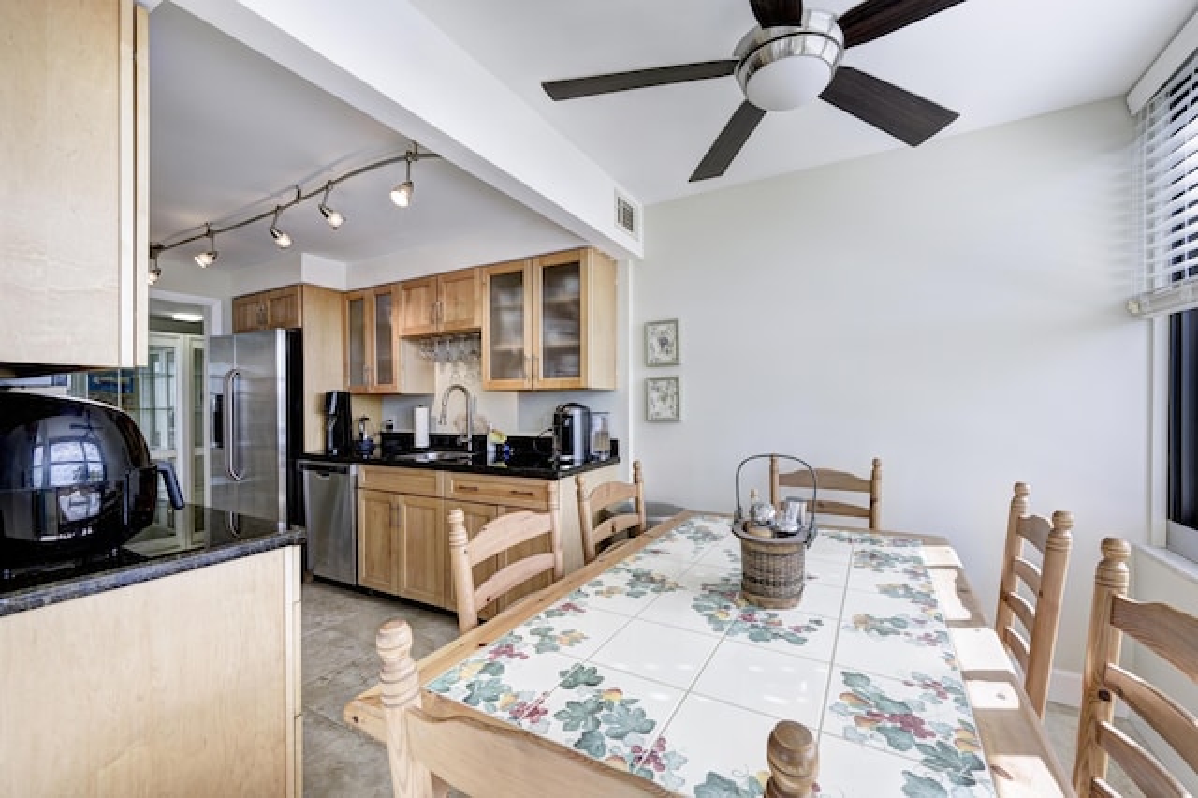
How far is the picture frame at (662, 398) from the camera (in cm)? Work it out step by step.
Opposite edges: (662, 376), (662, 422)
Physical span ≈ 28.9 cm
Span in the image = 422 - 376 = 46 px
Focal length ≈ 480 px
Depth = focal length × physical span / span in the image = 480 × 28.9 / 46 = 301.6 cm
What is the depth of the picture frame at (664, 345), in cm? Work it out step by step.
Opposite edges: (661, 319), (661, 366)
Physical span ≈ 29.1 cm
Span in the image = 366 - 319 = 47 px
Depth = focal length × physical span / span in the image = 480 × 29.1 / 47 = 297.2 cm
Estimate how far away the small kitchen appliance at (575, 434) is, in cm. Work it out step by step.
Opposite edges: (573, 402), (571, 465)
Physical span ≈ 38.0 cm
Span in the image = √((573 - 571)² + (465 - 402)²) = 63 px
Depth = focal length × physical span / span in the image = 480 × 38.0 / 63 = 289.5 cm
